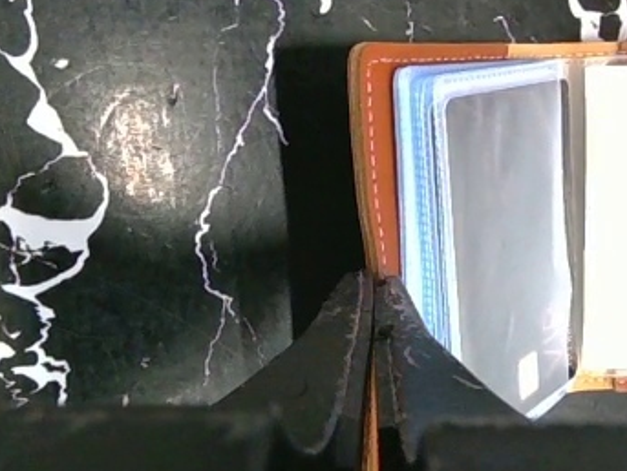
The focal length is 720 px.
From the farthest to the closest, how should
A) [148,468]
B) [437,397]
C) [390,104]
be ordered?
[390,104]
[437,397]
[148,468]

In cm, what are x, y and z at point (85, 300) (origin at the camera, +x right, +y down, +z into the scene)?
(-4.7, 1.3, 15.3)

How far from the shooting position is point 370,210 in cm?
14.4

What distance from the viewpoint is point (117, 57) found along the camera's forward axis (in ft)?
0.482

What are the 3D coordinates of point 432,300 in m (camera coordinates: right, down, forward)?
(0.026, 0.014, 0.154)

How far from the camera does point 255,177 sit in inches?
6.43

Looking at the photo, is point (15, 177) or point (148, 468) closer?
point (148, 468)

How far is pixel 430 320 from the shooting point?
0.155m

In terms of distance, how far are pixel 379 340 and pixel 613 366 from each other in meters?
0.106

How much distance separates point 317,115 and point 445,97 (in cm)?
3.4

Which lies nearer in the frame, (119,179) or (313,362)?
(313,362)

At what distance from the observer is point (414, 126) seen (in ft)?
0.473

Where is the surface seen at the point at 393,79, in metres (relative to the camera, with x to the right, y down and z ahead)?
(0.016, -0.031, 0.141)

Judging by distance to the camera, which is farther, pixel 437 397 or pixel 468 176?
pixel 468 176

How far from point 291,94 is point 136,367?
7.0 centimetres

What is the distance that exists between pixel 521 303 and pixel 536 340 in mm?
12

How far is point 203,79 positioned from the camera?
0.155 meters

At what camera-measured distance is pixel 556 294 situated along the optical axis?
0.568 feet

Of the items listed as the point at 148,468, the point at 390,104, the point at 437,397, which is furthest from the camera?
the point at 390,104

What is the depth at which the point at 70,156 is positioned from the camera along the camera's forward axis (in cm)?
14.6

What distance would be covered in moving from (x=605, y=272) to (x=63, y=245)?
129mm

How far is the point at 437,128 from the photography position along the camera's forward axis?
5.72 inches

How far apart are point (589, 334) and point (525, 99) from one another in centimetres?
6.6
